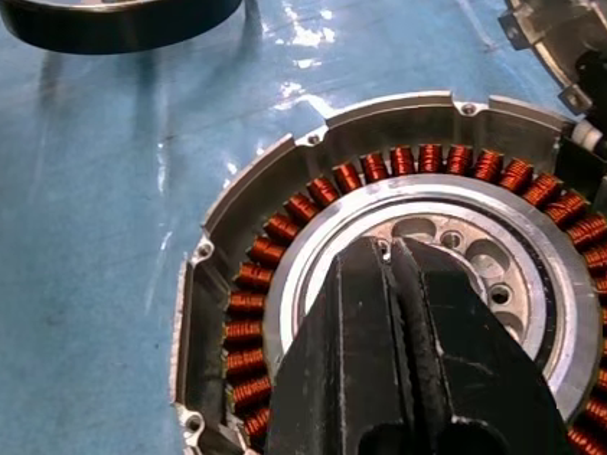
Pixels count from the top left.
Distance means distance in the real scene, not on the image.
The segment joining pixel (482, 327) and pixel (547, 133) has a length of 59 mm.
Of the two, pixel (547, 133) and pixel (49, 269), the one nearest the camera is pixel (547, 133).
Going straight from pixel (551, 233) to pixel (227, 124) covers 107 mm.
Along the camera's viewing axis, pixel (227, 124) is 180 mm out.
Pixel (551, 233) is more remote from the camera than pixel (482, 327) by 37 mm.
Going straight from pixel (550, 334) to pixel (49, 269) covers 135 mm.
The range from the camera to pixel (576, 419) is 97 mm.
